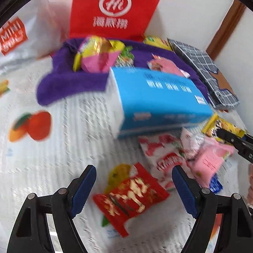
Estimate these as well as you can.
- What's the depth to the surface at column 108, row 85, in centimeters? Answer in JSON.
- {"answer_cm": 16.7}
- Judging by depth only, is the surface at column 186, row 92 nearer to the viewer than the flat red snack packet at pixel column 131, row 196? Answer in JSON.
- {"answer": false}
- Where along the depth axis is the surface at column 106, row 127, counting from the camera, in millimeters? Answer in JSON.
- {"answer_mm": 163}
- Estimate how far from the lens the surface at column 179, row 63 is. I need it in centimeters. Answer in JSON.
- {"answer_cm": 30.7}
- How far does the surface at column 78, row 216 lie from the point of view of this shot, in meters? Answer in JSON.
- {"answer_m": 0.093}
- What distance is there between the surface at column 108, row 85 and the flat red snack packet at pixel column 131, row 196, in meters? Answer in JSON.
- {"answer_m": 0.147}
